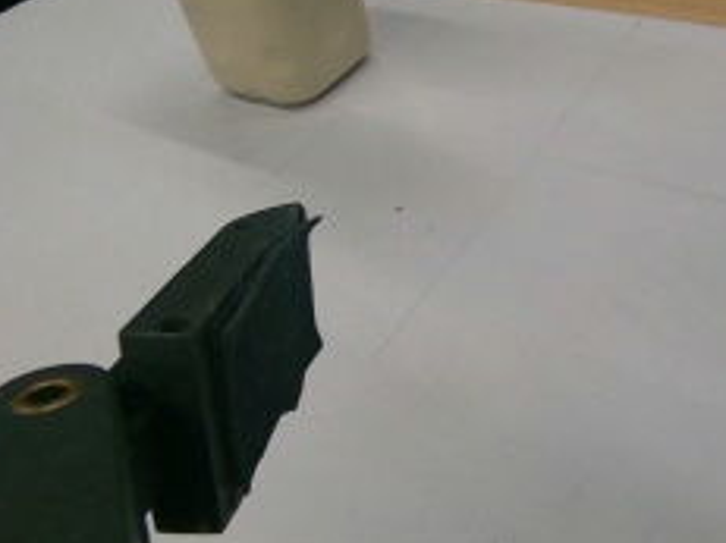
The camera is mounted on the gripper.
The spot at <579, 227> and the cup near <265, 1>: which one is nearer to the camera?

the spot at <579, 227>

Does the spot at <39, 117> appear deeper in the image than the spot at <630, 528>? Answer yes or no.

yes

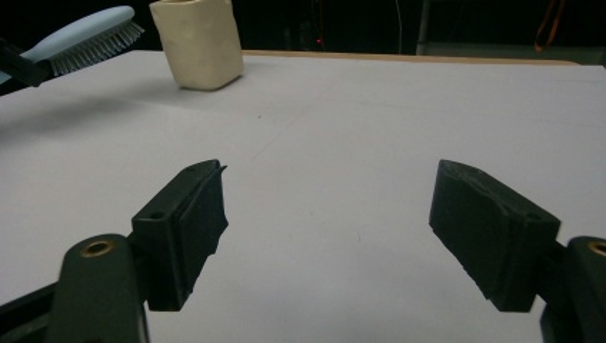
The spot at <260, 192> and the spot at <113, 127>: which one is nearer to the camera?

the spot at <260, 192>

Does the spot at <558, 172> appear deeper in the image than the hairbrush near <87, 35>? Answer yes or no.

no

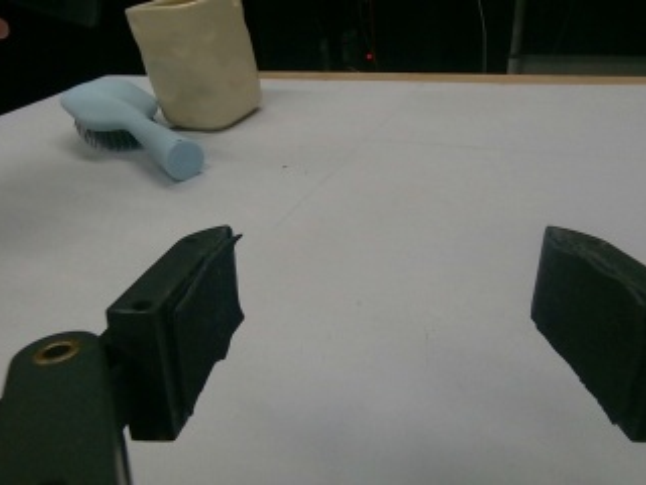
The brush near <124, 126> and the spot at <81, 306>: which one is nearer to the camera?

the spot at <81, 306>

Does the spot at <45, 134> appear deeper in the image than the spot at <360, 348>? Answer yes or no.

yes

